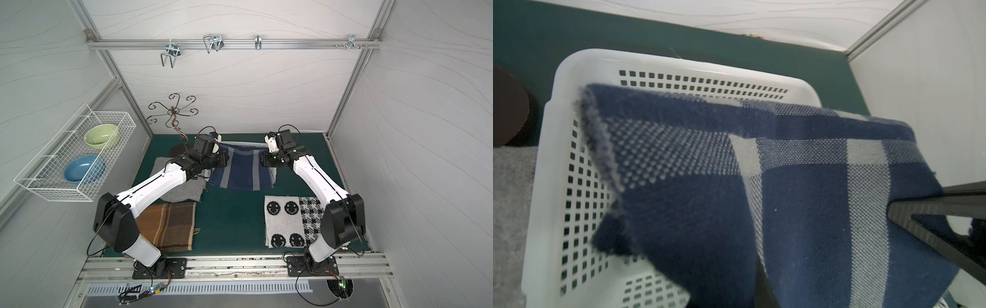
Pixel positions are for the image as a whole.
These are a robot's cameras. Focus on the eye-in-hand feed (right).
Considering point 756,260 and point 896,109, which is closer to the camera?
point 756,260

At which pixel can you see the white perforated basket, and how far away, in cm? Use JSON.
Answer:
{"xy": [558, 147], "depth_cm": 15.3}

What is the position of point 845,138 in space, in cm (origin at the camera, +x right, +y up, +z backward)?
(8.1, 1.2, -14.4)

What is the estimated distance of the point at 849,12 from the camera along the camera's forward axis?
47.3cm

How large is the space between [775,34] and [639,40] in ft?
1.07

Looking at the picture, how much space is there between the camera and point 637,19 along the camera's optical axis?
33.2cm

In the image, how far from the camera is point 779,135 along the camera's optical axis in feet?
0.42

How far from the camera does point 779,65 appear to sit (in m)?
0.45

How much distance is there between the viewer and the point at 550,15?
0.900ft

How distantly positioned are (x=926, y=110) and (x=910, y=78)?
0.09m

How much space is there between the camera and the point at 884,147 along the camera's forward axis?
15.6 centimetres

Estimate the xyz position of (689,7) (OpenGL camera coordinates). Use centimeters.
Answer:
(-9.9, 27.3, -35.7)

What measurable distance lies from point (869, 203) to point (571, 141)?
259mm

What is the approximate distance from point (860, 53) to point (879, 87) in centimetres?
12.2

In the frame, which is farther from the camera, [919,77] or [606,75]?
[919,77]

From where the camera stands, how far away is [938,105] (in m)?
0.48

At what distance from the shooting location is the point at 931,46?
0.48 m

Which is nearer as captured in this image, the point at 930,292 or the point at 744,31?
the point at 930,292
